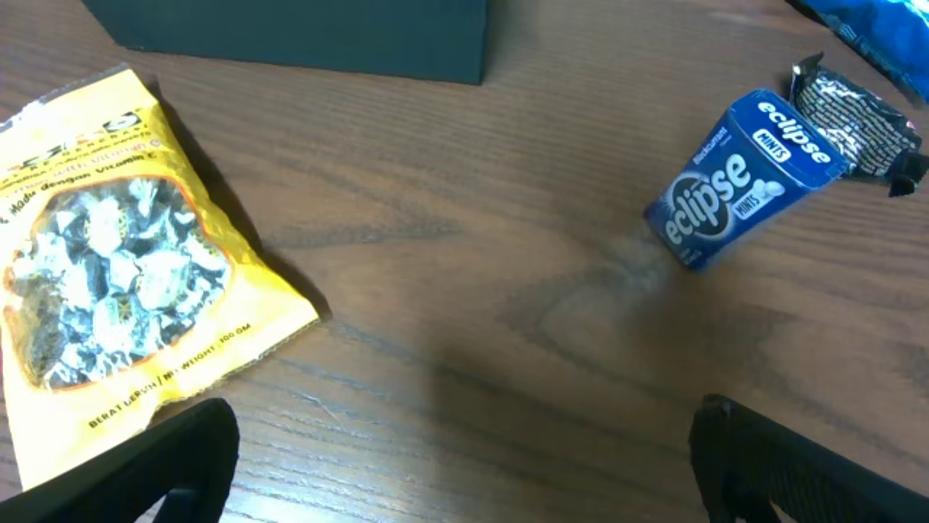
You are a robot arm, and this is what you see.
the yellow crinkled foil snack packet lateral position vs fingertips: left by 5 inches
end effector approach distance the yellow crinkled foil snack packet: 3 inches
